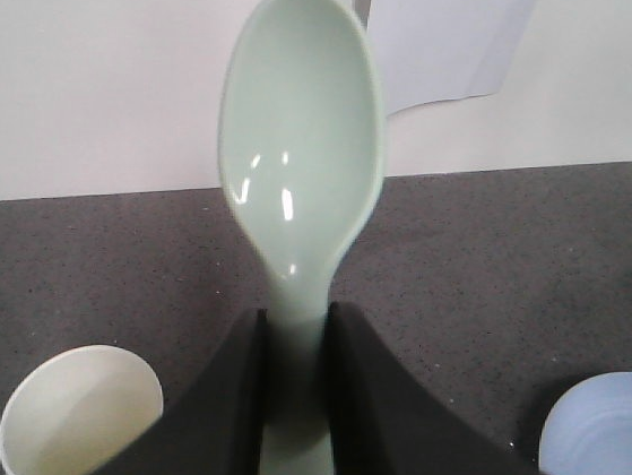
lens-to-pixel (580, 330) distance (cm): 54
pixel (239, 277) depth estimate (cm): 54
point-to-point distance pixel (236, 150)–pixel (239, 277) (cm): 43
